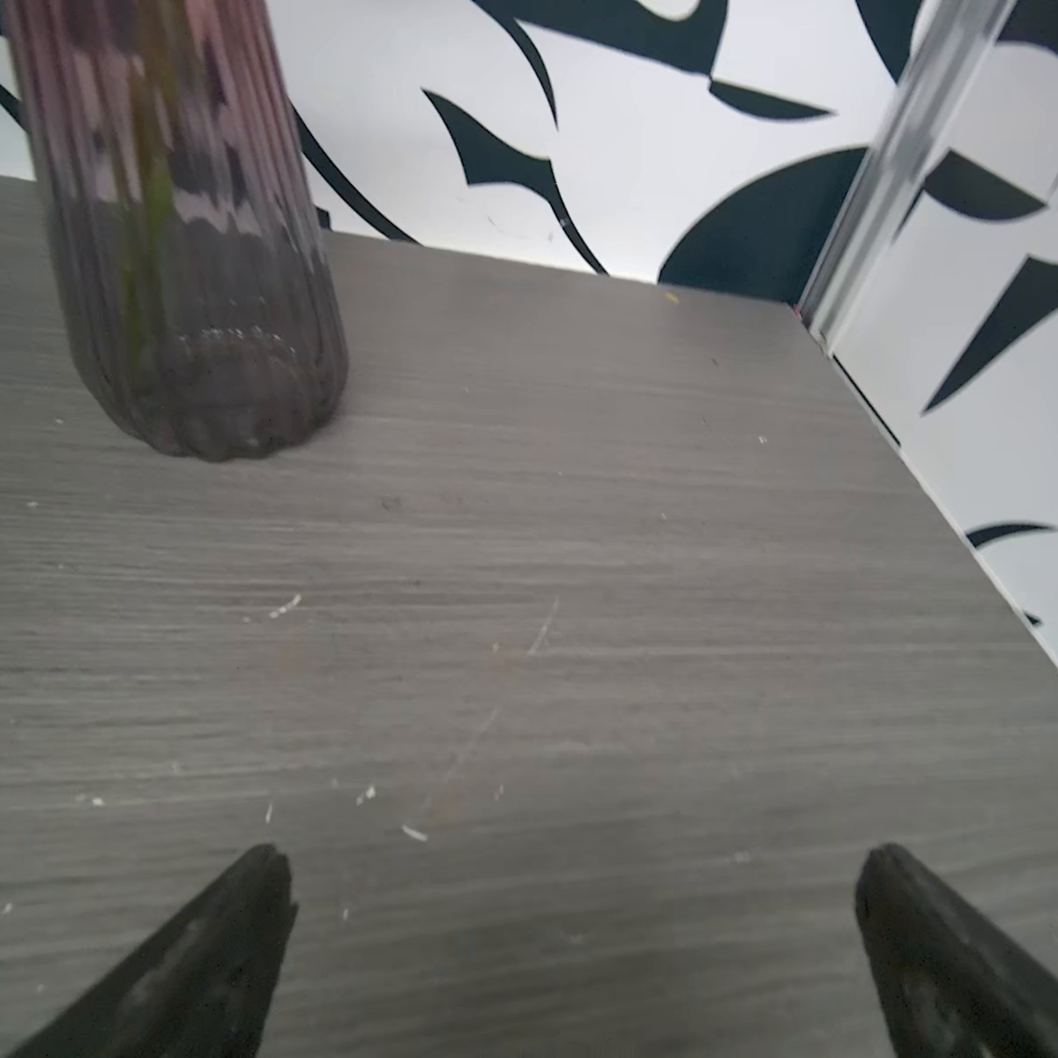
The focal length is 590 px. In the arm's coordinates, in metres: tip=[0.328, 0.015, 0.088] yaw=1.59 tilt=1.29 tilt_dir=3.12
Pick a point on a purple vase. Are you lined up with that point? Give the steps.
Purple vase: pixel (208, 346)
Going straight down, the gripper lands at: (519, 1002)
Error right in the picture ≈ -0.133 m
Error up in the picture ≈ 0.173 m
Picture right, in the arm's axes = (cos(yaw), sin(yaw)) = (cos(1.59), sin(1.59)) = (-0.019, 1.000)
Picture up, in the arm's axes = (-sin(yaw), cos(yaw)) = (-1.000, -0.019)
Move = error right × picture right + error up × picture up = -0.133 × (-0.019, 1.000) + 0.173 × (-1.000, -0.019) = (-0.170, -0.136) m
Goal = tip + move = (0.328, 0.015) + (-0.170, -0.136) = (0.158, -0.121) m
Distance to move = √((-0.170)² + (-0.136)²) = 0.218 m
Lined up (within 0.02 m)? 0.218 ≥ 0.02, so no
